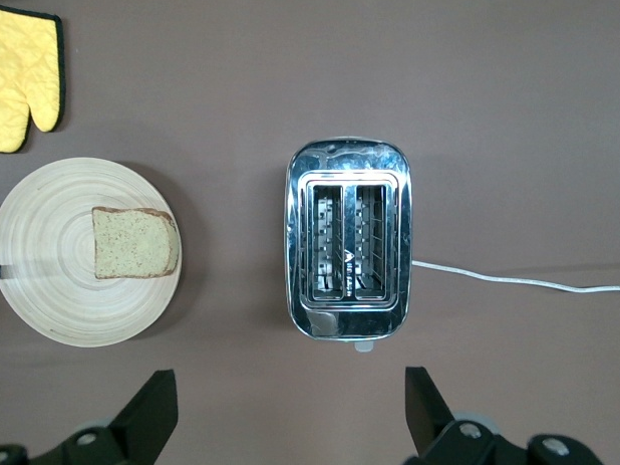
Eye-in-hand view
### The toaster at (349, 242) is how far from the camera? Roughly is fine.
47 centimeters or so.

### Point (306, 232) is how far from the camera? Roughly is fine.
47 centimeters or so.

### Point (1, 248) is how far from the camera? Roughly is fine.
62 centimeters or so.

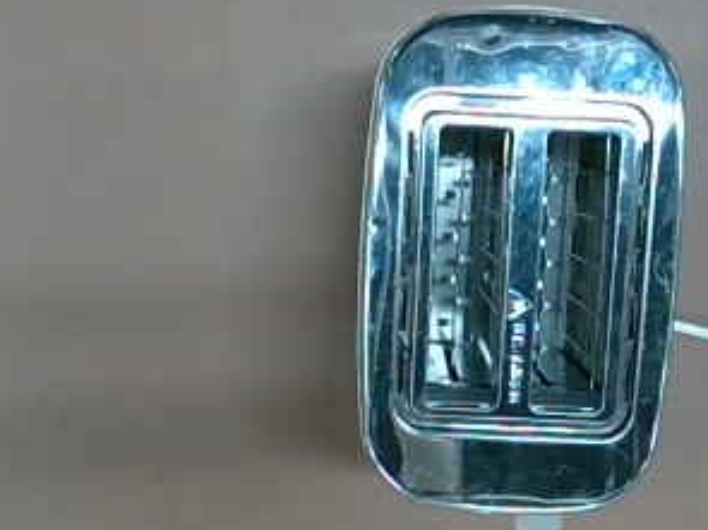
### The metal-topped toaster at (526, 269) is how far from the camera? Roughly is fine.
45 centimeters or so.

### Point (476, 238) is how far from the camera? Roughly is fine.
54 centimeters or so.

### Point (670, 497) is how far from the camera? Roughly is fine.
64 centimeters or so.

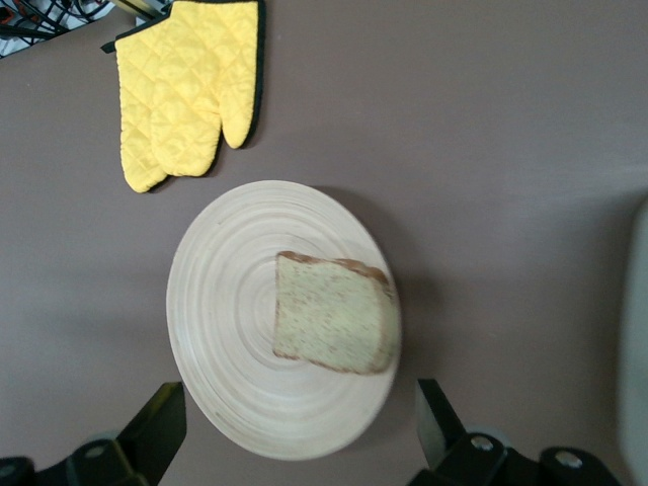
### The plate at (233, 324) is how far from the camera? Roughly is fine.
48 centimeters or so.

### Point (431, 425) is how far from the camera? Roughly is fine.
12 centimeters or so.

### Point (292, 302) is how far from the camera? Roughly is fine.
42 centimeters or so.

